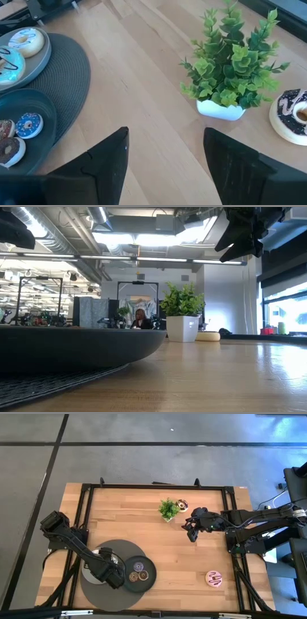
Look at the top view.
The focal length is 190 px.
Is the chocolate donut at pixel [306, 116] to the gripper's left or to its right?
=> right
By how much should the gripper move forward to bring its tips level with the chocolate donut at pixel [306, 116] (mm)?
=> 148 mm
